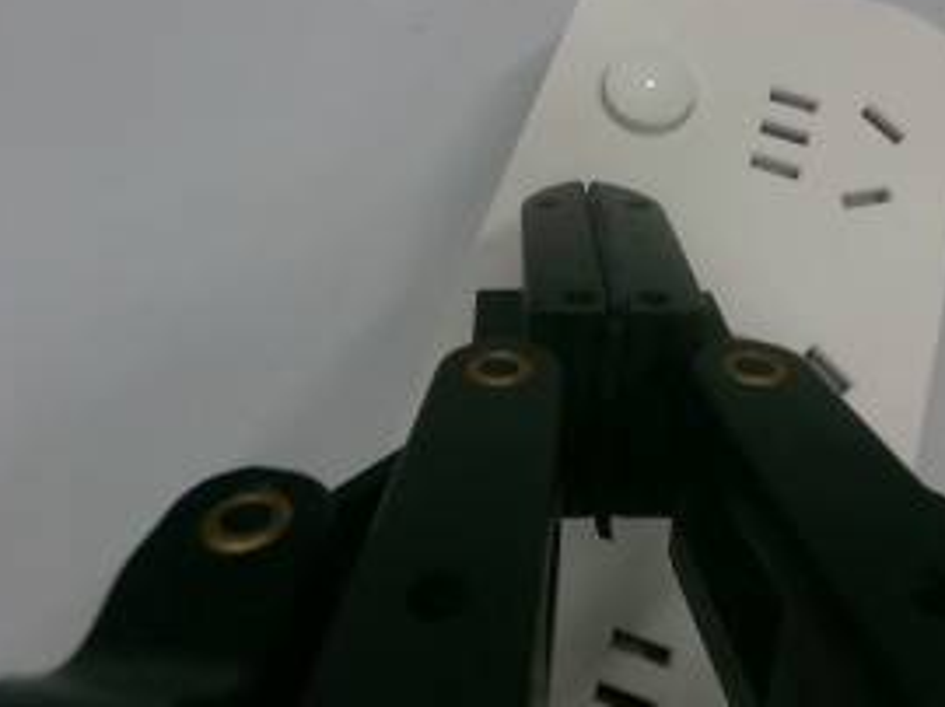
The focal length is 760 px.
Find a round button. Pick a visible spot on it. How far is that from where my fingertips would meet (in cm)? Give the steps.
Where the fingertips would meet: at (565, 254), depth: about 10.8 cm
Round button: at (649, 78), depth: about 12.2 cm
Forward = object depth - fingertip depth = 12.2 - 10.8 = 1.4 cm
Right of the fingertips: about 1.4 cm
Down from the fingertips: about -2.9 cm
Total distance = sqrt(forward^2 + right^2 + down^2) = sqrt(1.4^2 + 1.4^2 + (-2.9)^2) = 3.5 cm
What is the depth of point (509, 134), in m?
0.155
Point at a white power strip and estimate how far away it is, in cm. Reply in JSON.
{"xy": [775, 113], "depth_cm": 12.2}
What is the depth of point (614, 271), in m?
0.086
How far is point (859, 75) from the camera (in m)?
0.125
